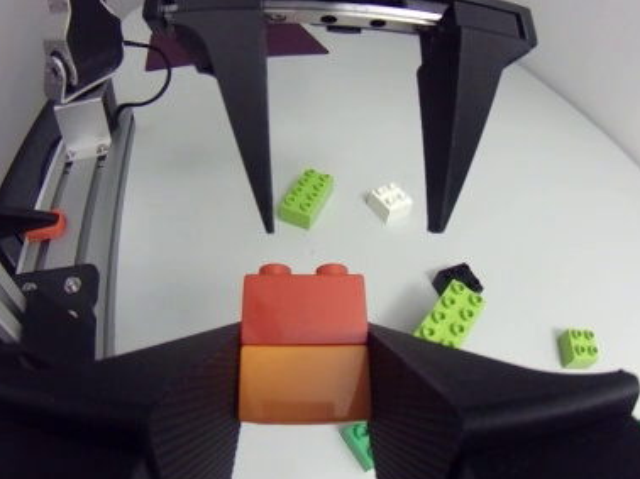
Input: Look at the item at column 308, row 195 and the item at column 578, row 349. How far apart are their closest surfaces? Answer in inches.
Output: 10
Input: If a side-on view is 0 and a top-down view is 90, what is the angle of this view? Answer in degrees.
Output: 47
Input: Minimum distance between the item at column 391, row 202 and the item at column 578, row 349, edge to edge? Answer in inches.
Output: 7
